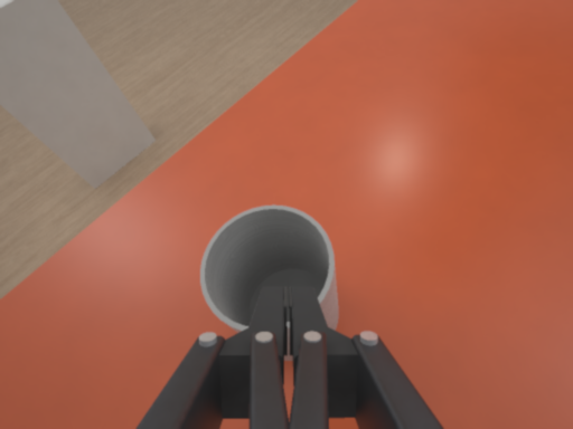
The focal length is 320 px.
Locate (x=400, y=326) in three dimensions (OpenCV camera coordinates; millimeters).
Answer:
(96, 95, 273)

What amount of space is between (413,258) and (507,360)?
102mm

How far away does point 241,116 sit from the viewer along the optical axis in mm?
444

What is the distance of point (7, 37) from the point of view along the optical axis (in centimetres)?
103.2

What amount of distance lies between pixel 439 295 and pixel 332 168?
17.3 cm

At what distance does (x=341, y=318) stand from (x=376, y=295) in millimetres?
38

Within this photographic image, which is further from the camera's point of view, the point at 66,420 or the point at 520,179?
the point at 520,179

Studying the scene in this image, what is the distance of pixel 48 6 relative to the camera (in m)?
1.068

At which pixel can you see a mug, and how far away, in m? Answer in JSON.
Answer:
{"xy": [268, 261], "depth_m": 0.289}

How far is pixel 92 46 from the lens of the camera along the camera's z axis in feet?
7.422

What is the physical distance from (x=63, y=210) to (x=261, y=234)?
5.227 feet

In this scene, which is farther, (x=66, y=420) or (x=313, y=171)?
(x=313, y=171)

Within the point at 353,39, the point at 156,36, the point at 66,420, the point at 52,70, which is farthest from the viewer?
the point at 156,36

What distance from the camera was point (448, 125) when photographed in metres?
0.378

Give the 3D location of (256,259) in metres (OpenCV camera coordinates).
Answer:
(-0.025, 0.039, 0.275)

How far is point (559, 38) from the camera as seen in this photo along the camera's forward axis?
424 millimetres

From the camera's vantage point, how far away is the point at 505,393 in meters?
0.238

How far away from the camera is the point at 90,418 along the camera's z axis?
0.899ft
